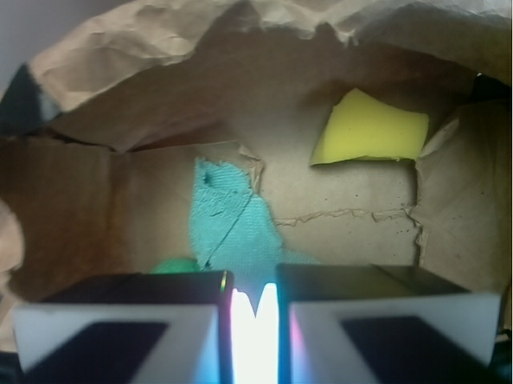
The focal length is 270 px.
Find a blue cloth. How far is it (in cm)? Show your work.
Location: (234, 235)
Edge pixels: (197, 257), (265, 203)
Size in the image = sqrt((265 - 197)^2 + (257 - 203)^2) = 87 px
Real size ≈ 6.2 cm
Distance = focal length * real size / size in the image = 270 * 6.2 / 87 = 19.2 cm
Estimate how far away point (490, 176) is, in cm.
16.0
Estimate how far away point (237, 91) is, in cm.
15.9
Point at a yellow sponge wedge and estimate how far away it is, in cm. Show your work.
Location: (365, 128)
Edge pixels: (327, 124), (417, 157)
Size in the image = sqrt((417 - 327)^2 + (157 - 124)^2) = 96 px
Real size ≈ 5.6 cm
Distance = focal length * real size / size in the image = 270 * 5.6 / 96 = 15.8 cm
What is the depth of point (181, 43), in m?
0.074
